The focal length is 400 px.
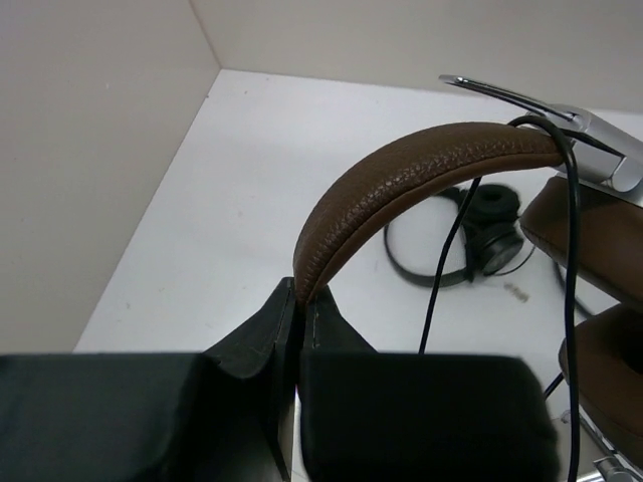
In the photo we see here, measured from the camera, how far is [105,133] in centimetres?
50.9

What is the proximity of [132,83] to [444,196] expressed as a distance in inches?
17.94

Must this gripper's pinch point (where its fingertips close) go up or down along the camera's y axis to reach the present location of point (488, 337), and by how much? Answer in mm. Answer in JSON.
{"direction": "down", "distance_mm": 93}

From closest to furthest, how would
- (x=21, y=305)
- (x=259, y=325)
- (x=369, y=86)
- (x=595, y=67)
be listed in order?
1. (x=259, y=325)
2. (x=21, y=305)
3. (x=595, y=67)
4. (x=369, y=86)

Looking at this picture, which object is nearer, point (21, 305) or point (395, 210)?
point (395, 210)

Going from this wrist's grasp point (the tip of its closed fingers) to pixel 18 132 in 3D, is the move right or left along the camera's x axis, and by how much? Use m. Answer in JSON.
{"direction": "left", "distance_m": 0.308}

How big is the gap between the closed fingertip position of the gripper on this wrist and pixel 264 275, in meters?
0.394

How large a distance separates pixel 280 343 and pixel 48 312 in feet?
1.688

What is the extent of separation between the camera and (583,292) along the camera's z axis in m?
0.467

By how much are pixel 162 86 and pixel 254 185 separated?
20.3 cm

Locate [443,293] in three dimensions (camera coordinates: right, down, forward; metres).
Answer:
(0.152, 0.061, 0.492)

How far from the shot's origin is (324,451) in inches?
1.17

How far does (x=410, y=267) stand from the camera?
0.511 metres

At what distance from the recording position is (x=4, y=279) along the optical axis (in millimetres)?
420

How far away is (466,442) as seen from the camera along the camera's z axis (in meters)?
0.030

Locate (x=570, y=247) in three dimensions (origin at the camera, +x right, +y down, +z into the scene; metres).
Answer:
(0.075, 0.001, 0.117)

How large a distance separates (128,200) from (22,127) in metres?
0.176

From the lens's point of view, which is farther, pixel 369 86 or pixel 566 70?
pixel 369 86

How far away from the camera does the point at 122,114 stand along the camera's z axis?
1.736ft

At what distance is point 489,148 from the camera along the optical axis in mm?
97

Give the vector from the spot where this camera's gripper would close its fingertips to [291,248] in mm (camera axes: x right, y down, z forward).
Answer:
(-35, -11, 397)

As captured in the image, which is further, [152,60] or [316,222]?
[152,60]

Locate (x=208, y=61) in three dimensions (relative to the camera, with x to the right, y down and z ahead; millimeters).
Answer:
(-198, -320, 686)

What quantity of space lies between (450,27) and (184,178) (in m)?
0.445

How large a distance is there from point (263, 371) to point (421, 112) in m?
0.620

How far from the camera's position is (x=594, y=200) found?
4.64 inches

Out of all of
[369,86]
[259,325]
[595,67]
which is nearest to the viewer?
[259,325]
